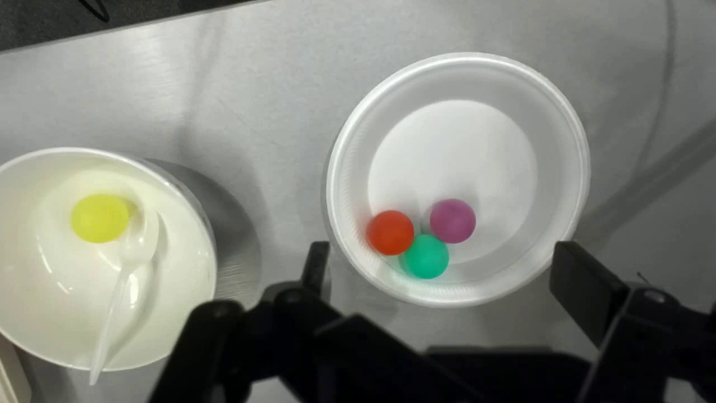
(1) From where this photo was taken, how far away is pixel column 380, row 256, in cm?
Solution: roughly 36.6 centimeters
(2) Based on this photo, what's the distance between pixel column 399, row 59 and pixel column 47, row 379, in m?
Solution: roughly 0.455 meters
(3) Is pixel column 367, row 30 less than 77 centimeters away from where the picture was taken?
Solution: yes
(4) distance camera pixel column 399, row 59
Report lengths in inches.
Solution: roughly 13.4 inches
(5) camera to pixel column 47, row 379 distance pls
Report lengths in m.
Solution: roughly 0.406 meters
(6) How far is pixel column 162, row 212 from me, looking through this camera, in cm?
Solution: roughly 35.5 centimeters
